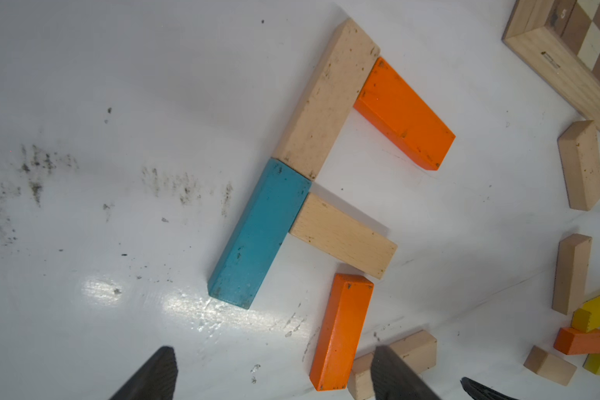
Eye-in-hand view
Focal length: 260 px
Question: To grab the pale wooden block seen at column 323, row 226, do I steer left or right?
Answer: From what I can see, right.

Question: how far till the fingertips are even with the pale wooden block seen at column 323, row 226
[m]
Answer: Around 0.093 metres forward.

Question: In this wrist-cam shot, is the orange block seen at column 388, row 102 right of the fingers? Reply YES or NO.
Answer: YES

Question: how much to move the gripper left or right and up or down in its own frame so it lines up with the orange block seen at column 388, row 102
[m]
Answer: Shift 0.076 metres right and 0.072 metres up.

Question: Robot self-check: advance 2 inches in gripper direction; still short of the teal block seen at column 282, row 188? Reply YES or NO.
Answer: YES

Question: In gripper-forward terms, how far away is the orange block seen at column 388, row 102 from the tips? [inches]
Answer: Close to 4.9 inches.

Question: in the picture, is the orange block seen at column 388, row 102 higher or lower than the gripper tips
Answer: The orange block seen at column 388, row 102 is higher in the picture.

